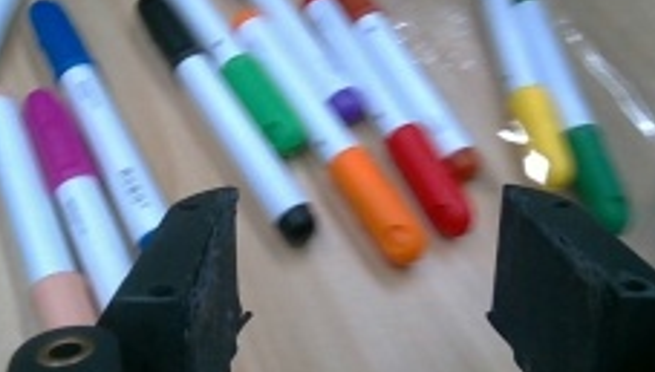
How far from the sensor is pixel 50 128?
0.22 meters

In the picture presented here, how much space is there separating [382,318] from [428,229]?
1.64 inches

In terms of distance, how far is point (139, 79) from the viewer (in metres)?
0.26

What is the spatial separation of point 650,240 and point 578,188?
0.03m

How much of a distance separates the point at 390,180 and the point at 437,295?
0.05 metres

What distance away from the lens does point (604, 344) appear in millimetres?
73

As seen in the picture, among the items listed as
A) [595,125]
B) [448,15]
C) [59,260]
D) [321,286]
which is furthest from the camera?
[448,15]

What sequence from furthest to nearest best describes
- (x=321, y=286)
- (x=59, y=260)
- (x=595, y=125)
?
(x=595, y=125), (x=321, y=286), (x=59, y=260)

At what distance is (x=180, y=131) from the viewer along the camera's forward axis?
0.25 m

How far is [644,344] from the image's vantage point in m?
0.07

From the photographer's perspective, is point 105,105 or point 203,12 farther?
point 203,12

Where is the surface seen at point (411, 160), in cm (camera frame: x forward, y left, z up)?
(23.7, -3.1, 1.0)

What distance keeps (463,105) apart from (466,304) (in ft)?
0.31

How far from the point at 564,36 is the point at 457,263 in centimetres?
15.0

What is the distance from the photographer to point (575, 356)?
7.8 cm

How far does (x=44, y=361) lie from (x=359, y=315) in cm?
15.4

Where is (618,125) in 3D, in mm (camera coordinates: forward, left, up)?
(281, -130, 27)

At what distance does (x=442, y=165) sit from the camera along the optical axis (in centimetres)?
23.6

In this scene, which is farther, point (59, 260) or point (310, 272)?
point (310, 272)

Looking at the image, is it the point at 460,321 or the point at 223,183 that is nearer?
the point at 460,321

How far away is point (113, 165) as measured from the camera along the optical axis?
0.22 meters

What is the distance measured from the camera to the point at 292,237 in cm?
21.7

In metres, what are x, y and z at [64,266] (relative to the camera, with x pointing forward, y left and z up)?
(0.196, 0.083, -0.026)
